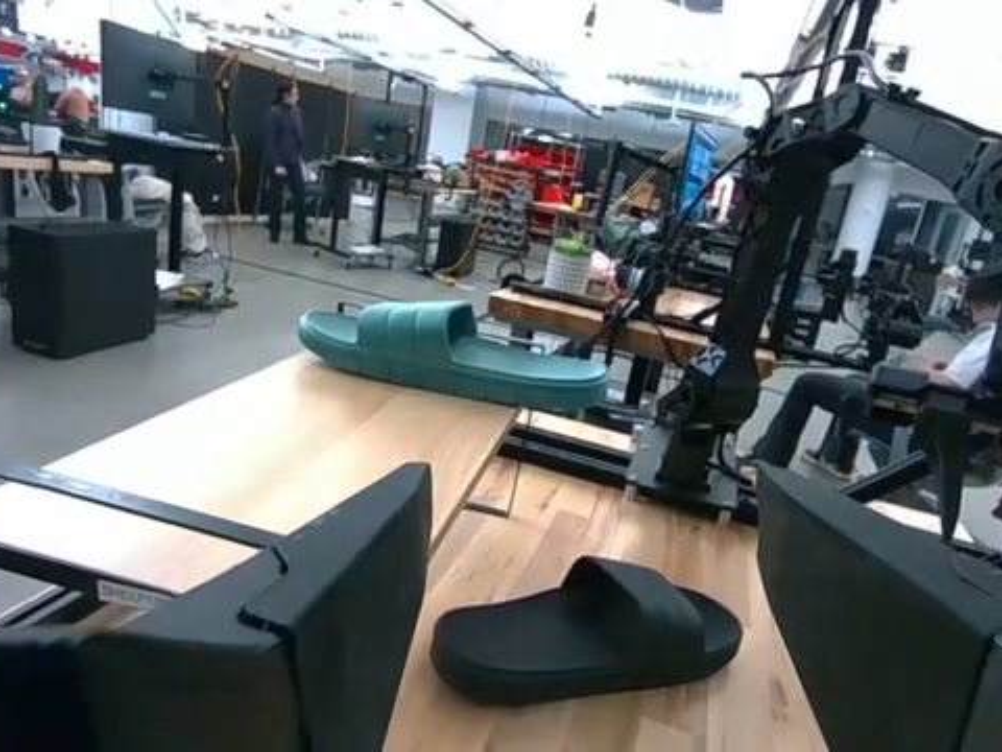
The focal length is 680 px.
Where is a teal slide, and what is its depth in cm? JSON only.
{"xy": [410, 343], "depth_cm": 55.2}
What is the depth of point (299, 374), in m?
0.54
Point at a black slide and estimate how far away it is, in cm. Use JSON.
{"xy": [618, 633], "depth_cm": 48.1}
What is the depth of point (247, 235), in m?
5.32
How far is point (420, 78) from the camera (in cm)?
489.8
